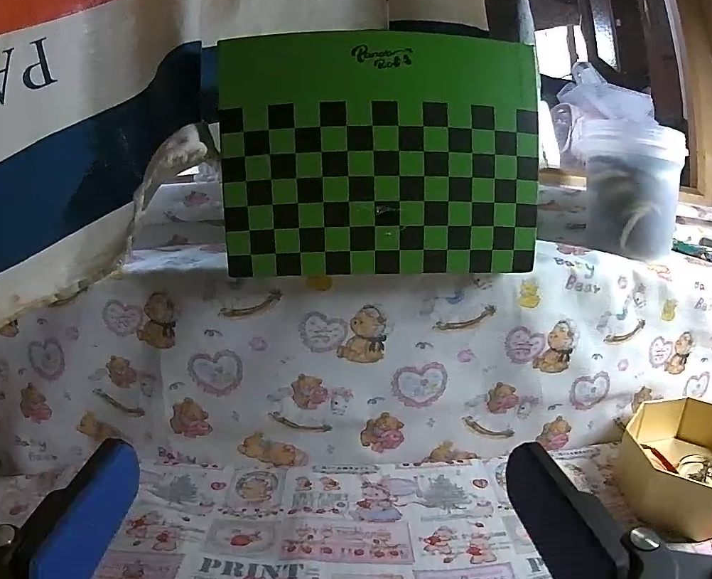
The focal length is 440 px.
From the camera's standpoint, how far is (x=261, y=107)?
205 millimetres

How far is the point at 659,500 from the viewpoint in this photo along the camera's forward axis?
0.196 meters

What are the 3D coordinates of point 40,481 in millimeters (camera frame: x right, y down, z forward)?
(-240, 145, 245)

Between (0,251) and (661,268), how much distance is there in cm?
44.4

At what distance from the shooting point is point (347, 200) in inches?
8.73

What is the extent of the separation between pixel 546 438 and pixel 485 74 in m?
0.250

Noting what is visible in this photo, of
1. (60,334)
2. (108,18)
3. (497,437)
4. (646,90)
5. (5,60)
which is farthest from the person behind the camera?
(646,90)

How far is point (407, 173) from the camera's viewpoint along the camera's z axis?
0.219m

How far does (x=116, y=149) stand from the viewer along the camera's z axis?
9.28 inches

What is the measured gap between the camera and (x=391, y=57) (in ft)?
0.661

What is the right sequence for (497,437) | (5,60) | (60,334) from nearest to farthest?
1. (5,60)
2. (60,334)
3. (497,437)

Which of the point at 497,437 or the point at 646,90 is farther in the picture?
the point at 646,90

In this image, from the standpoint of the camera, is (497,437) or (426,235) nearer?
(426,235)

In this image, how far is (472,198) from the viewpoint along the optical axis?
0.736ft

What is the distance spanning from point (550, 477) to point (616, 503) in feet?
0.702

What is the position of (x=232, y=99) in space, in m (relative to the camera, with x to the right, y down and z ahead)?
(-0.062, -0.098, 0.203)

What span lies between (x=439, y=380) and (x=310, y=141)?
0.167 m

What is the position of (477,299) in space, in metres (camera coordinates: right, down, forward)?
(0.075, 0.005, 0.262)

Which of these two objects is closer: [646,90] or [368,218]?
[368,218]

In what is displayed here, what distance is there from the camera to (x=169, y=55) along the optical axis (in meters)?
0.207

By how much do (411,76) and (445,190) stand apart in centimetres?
6.3

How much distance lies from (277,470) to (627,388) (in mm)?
269

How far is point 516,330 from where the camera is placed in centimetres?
26.8
